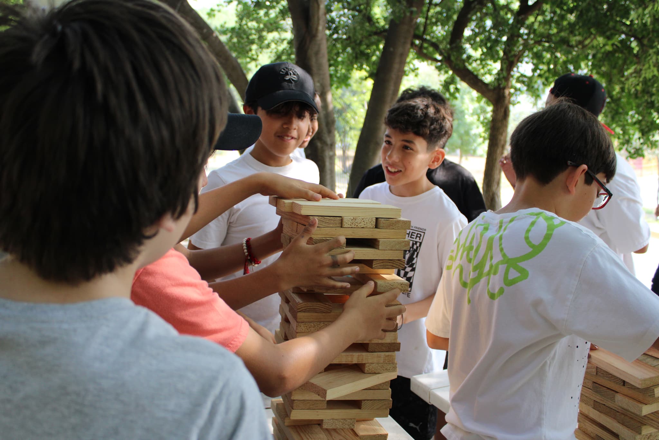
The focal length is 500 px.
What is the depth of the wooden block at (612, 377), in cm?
211.7
